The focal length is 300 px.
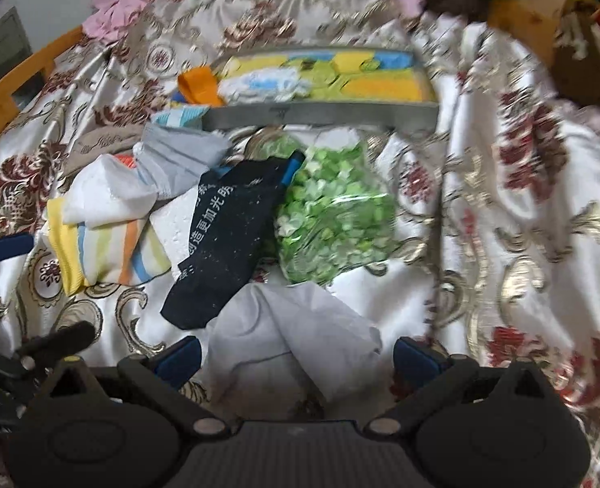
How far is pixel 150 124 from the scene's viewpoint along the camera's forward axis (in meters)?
0.243

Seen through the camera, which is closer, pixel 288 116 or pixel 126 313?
pixel 126 313

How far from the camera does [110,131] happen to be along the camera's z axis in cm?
32.5

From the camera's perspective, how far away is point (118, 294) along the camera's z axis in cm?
22.7

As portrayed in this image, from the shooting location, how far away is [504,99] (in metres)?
0.296

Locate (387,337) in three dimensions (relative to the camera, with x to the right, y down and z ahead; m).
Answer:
(0.061, 0.064, 0.195)

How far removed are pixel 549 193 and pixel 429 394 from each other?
301mm

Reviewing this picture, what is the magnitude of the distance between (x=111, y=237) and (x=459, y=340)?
27.0cm

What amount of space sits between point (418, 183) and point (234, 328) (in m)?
0.198

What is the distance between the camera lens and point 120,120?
1.333ft

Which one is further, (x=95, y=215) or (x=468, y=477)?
(x=95, y=215)

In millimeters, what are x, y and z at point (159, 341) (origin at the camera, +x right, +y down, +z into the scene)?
(-115, 77, 216)

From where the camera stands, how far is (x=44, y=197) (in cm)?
29.8

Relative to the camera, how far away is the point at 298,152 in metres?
0.207

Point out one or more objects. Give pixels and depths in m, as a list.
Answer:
- patterned bedspread (517, 227): 0.234 m
- white cloth (262, 84): 0.364 m
- pale grey cloth (290, 329): 0.159 m
- orange cloth (198, 86): 0.376 m
- tray (318, 115): 0.328 m

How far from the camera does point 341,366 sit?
0.473 ft

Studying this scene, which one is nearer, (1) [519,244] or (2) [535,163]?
(1) [519,244]

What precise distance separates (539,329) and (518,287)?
0.043 metres
